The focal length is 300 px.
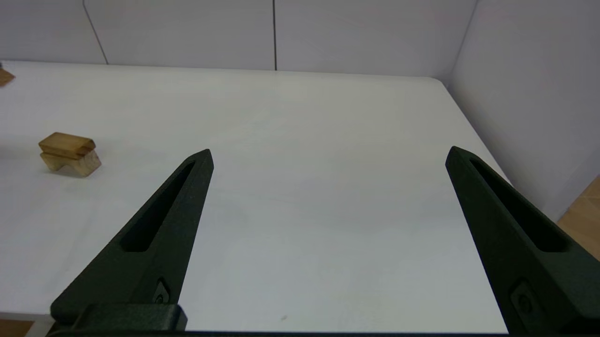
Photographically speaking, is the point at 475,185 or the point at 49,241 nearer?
the point at 475,185

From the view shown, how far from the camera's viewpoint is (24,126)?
0.47m

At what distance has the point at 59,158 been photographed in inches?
14.07

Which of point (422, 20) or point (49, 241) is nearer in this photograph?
point (49, 241)

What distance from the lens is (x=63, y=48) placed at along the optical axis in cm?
65.1

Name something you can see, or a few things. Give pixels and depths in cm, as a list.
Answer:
- arched block (78, 165): 35.9 cm
- rectangular block (66, 144): 35.1 cm

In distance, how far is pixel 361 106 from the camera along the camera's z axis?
539mm

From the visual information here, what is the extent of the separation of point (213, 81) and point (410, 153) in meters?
0.41

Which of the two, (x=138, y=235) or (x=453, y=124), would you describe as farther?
(x=453, y=124)

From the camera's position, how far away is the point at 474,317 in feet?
0.81

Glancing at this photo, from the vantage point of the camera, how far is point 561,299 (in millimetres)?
64

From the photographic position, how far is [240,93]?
0.57m

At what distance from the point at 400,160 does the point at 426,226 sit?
119 mm

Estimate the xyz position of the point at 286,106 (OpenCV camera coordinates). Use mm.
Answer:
(-25, -111, 532)

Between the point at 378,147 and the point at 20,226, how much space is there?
1.425 ft

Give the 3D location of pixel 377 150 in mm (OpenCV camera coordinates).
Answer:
(109, -28, 433)

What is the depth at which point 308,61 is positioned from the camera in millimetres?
638

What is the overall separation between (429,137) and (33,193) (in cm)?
52.8
